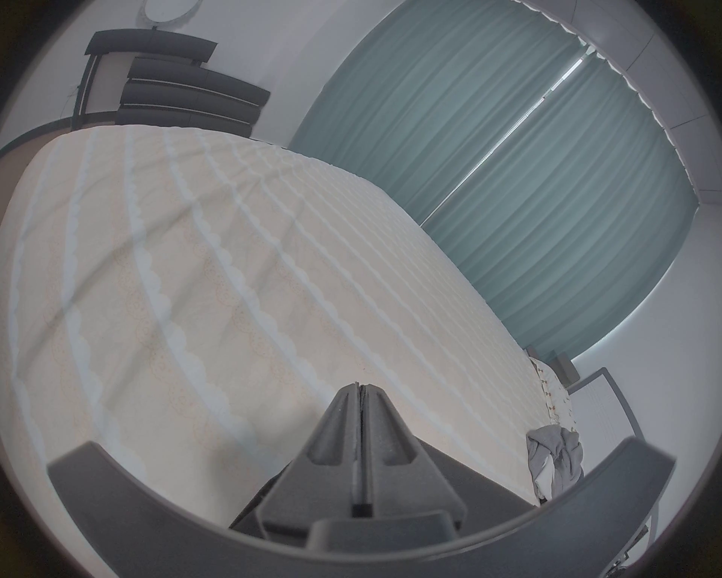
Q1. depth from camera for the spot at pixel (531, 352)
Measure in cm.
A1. 116.3 cm

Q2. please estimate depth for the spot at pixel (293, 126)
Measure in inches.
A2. 62.1 in

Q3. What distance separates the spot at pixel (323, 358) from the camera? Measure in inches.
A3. 7.5 in

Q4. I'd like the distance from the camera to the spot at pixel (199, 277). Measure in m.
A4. 0.153 m

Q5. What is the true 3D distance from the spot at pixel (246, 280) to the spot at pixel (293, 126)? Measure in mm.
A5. 2230 mm

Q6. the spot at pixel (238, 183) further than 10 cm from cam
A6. yep

